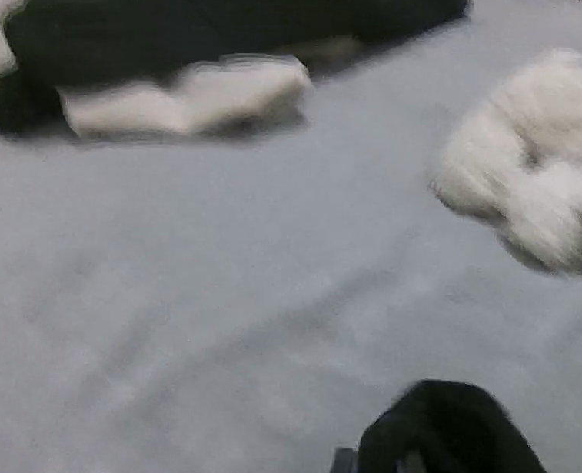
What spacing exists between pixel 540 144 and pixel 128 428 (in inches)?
14.74

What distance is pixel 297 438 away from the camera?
27.9 centimetres

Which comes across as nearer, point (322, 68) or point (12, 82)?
point (12, 82)

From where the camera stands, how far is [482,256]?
0.391 m

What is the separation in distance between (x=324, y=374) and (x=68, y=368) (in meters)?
0.158

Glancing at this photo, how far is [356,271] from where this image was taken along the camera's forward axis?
383 millimetres

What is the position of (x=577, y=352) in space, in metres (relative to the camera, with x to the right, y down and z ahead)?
(0.172, 0.067, 0.312)

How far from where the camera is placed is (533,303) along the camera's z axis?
348 mm

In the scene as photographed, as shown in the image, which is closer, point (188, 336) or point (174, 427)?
point (174, 427)

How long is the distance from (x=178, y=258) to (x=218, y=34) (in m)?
0.305

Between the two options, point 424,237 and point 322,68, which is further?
point 322,68

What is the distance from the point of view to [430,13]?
2.657 feet

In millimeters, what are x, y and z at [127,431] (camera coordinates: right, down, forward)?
(-91, 101, 289)

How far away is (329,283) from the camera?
37.5cm

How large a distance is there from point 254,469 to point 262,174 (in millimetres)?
287

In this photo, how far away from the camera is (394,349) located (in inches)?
12.77

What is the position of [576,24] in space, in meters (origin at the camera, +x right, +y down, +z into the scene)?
(0.517, -0.421, 0.942)

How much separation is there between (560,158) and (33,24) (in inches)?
21.13

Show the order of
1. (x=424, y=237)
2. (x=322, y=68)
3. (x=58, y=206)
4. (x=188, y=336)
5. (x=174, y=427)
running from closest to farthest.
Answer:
(x=174, y=427), (x=188, y=336), (x=424, y=237), (x=58, y=206), (x=322, y=68)

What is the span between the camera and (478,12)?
971mm

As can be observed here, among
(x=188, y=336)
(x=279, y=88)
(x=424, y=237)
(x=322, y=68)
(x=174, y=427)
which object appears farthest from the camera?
(x=322, y=68)

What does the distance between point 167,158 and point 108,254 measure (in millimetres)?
149

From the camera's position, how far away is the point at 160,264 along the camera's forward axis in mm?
404
